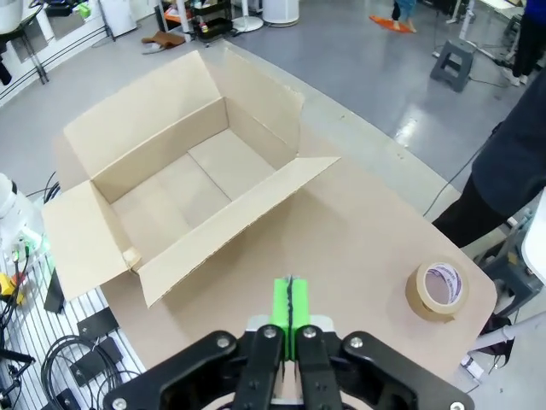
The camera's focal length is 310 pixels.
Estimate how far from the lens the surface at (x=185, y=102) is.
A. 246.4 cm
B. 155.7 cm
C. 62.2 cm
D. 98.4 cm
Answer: C.
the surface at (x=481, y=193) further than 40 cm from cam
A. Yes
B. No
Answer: A.
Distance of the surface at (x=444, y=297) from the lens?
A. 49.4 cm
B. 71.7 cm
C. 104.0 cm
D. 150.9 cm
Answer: A.
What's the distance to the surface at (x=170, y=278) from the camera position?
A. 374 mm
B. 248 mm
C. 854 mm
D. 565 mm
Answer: A.
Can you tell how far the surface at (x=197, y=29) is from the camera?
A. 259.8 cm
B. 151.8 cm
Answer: A.
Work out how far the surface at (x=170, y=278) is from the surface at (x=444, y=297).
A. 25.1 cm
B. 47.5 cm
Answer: B.
